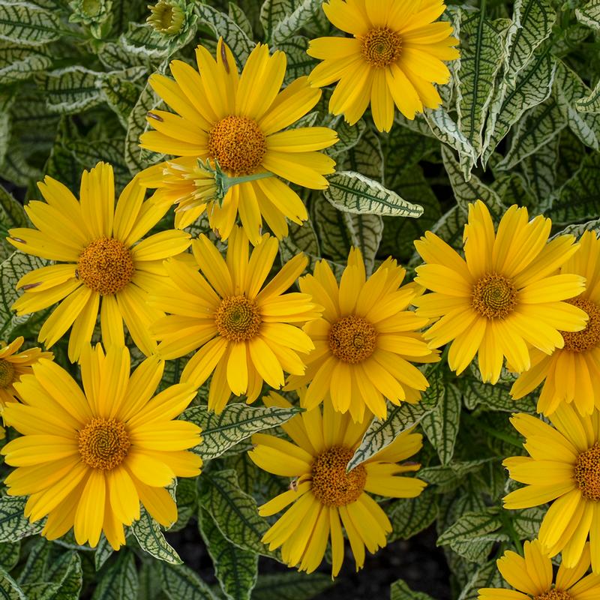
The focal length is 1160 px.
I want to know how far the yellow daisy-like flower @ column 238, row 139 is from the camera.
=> 16.6 in
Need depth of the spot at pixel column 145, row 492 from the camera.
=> 16.0 in
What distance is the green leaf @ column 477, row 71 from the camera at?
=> 17.6 in
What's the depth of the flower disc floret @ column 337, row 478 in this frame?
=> 17.6 in
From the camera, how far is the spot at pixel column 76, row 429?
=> 16.4 in
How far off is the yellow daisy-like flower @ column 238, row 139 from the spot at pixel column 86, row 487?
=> 5.3 in
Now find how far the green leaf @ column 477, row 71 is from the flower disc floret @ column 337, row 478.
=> 6.5 in
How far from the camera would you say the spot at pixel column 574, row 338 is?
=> 16.3 in
